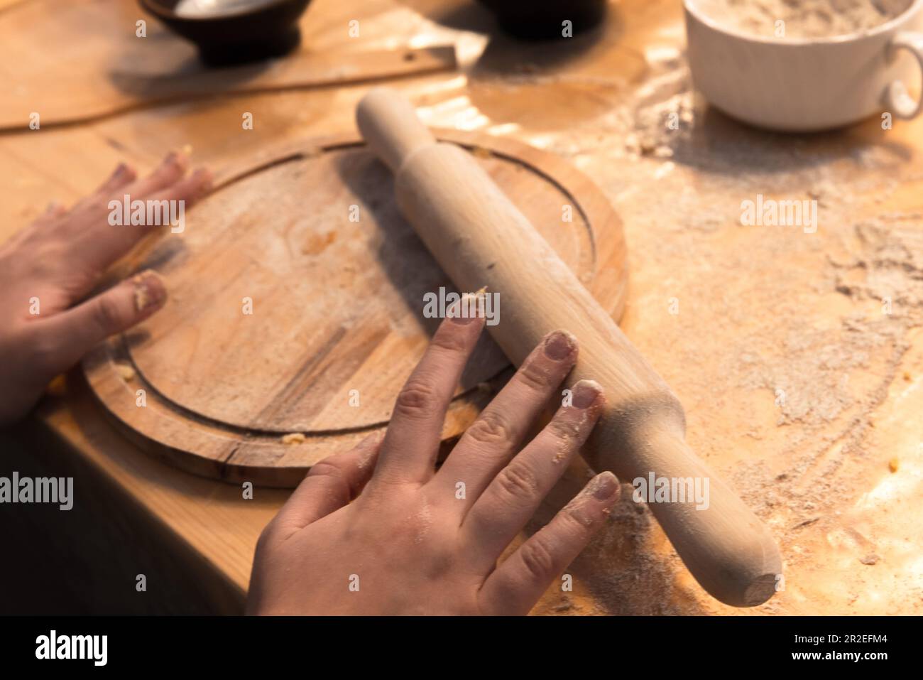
Q1. So how far away from us is the rolling pin handle at (x=390, y=126) in this picture, in centimeters? Leave out the unit.
A1. 76

Q2. Distance of the wooden rolling pin from camera < 33 centimeters? True or false?
A2. false

Q3. If I'm looking through this camera, how far away is the round wooden cutting board at (x=319, y=308), in centimeters? Leave out the unit.
A3. 72

Q4. How distant is the rolling pin handle at (x=390, y=126) from the round wooden cutting board at (x=319, y=308), in centimeters? Leave out the unit.
A4. 12

Q5. please estimate depth for the spot at (x=358, y=416)
Use centimeters. Leave out the unit.
A5. 65

Q6. How far is the spot at (x=904, y=344) from me, looking through this camera, in centimeters? Leave out the unit.
A6. 66

